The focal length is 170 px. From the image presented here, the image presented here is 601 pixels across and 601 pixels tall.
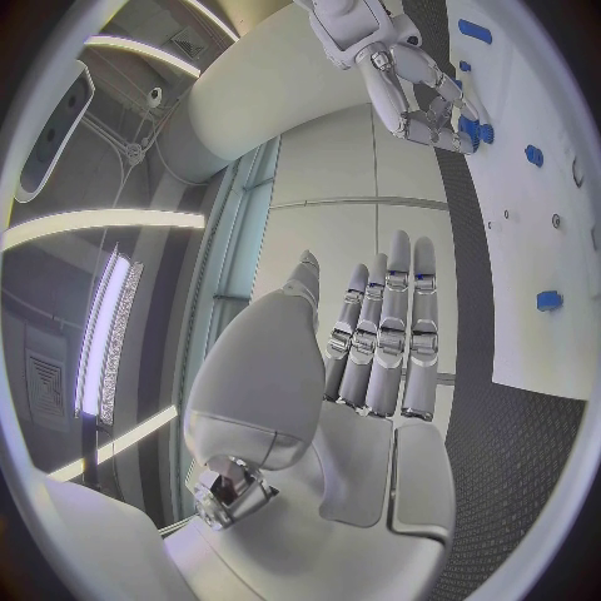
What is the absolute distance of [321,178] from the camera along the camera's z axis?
106.7cm

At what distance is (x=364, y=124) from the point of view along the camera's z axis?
0.950m

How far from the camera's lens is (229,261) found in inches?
68.67

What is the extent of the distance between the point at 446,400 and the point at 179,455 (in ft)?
7.674

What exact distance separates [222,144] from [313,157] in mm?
766

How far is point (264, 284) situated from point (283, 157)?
90.4cm

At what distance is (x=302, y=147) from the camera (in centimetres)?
118.8

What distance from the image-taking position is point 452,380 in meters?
0.619

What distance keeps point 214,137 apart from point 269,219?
0.745 meters

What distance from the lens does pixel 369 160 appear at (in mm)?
913

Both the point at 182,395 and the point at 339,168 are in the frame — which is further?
the point at 182,395

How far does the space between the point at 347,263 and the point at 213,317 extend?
1.460m

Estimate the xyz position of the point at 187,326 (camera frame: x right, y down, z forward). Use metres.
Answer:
(-1.150, 0.194, 1.466)

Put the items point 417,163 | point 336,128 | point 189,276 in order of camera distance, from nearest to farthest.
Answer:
point 417,163
point 336,128
point 189,276

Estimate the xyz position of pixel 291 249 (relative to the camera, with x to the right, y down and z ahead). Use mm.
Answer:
(-83, -271, 1103)

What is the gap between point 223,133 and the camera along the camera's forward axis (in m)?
1.001

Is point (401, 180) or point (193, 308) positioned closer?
point (401, 180)

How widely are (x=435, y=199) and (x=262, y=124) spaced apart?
122.8 centimetres

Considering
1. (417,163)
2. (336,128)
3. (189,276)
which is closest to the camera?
(417,163)

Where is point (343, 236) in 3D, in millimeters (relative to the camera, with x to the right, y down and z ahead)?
(230, -303, 950)

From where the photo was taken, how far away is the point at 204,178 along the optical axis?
1.650 metres

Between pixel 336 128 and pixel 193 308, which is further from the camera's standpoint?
pixel 193 308

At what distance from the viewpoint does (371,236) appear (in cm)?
87.7
